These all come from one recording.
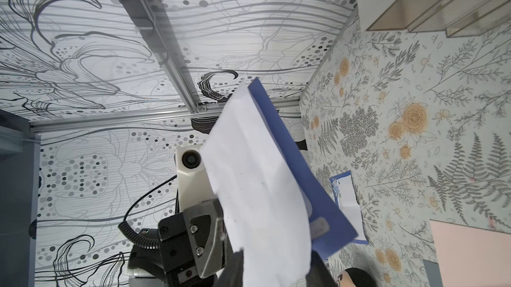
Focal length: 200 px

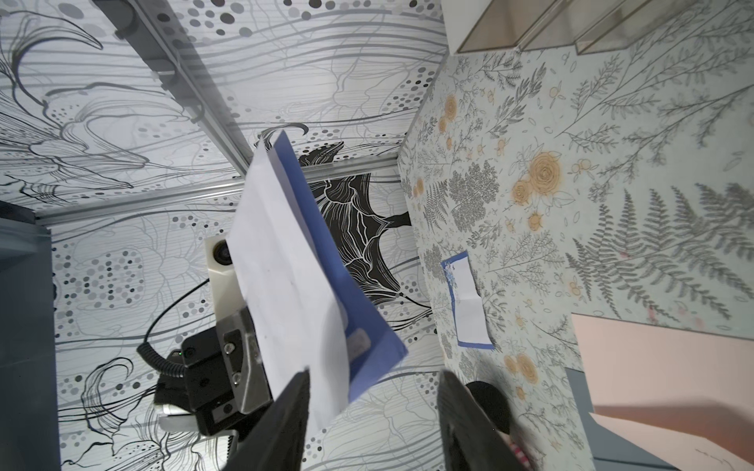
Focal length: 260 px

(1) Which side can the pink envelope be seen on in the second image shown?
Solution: right
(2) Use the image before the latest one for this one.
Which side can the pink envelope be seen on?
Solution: right
